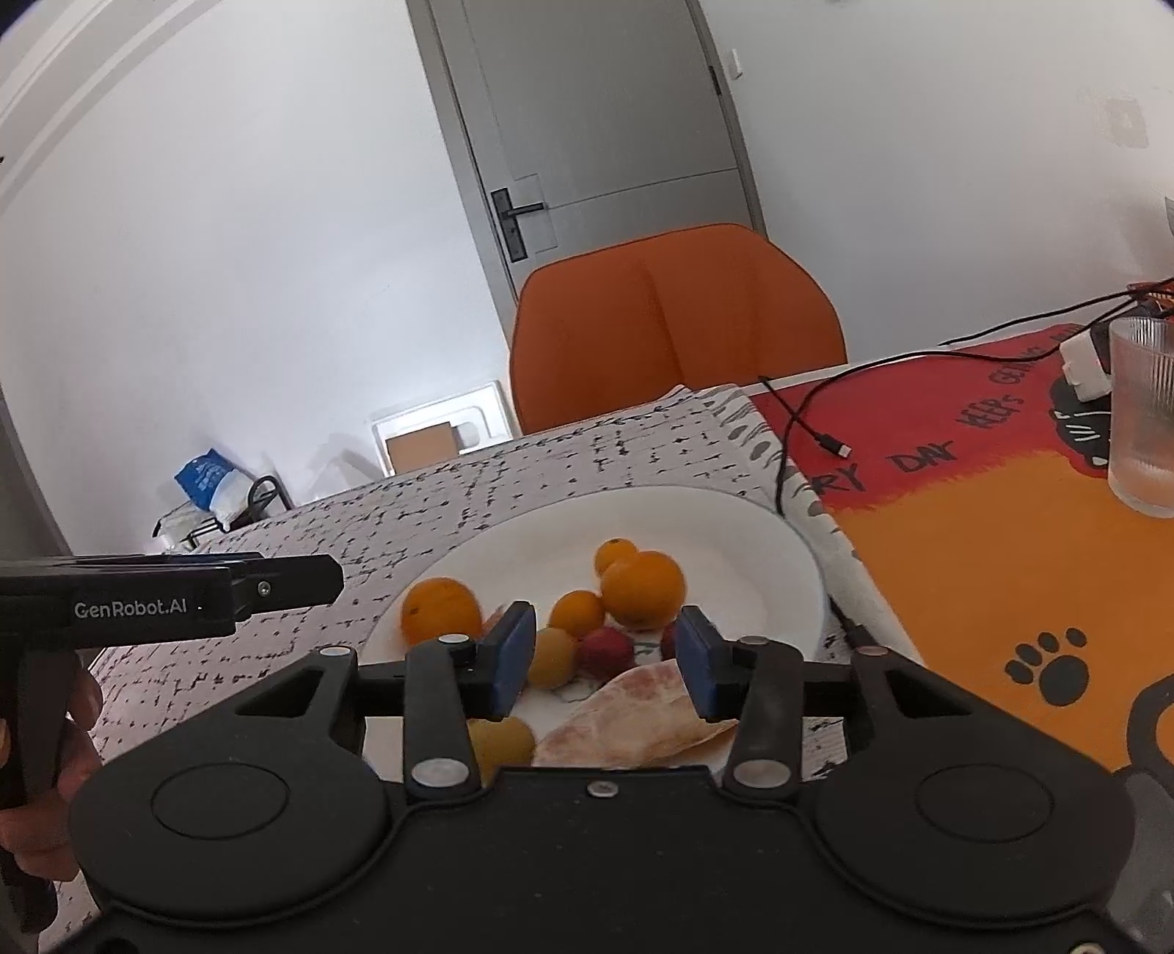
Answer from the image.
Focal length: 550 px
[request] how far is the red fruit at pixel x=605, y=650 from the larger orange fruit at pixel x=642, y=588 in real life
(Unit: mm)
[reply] 32
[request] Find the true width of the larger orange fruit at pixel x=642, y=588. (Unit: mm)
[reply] 38
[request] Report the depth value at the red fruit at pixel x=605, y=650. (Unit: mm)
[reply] 220
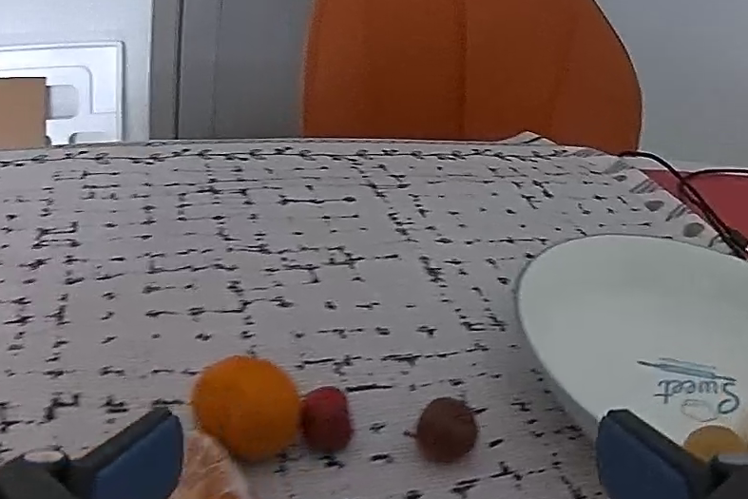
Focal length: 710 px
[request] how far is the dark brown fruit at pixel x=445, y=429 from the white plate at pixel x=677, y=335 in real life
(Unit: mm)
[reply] 169
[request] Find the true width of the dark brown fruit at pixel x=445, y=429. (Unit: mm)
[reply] 24
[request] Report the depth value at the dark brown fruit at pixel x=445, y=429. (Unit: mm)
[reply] 270
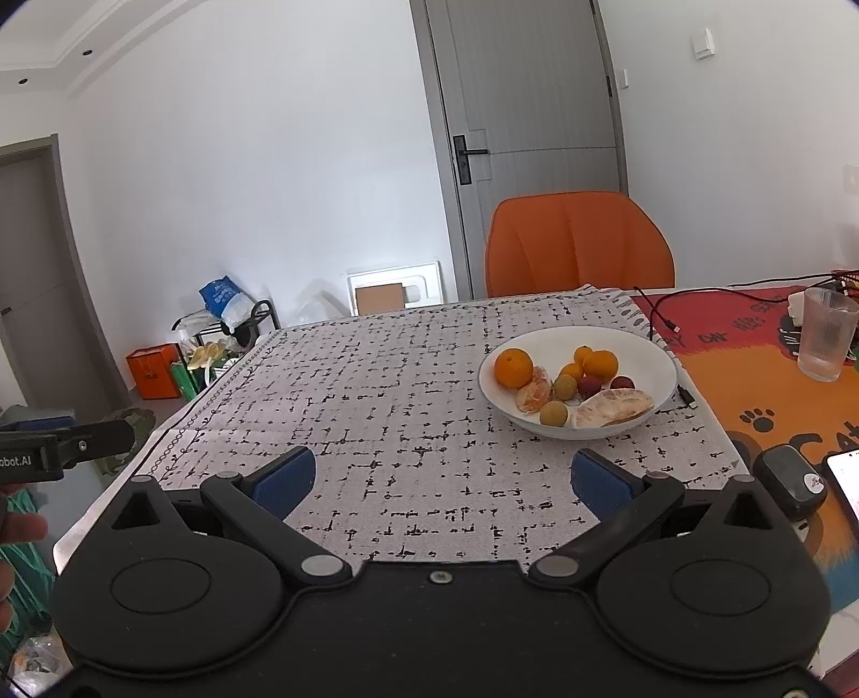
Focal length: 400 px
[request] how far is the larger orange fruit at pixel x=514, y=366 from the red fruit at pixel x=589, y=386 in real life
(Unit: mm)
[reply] 80
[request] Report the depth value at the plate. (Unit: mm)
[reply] 387
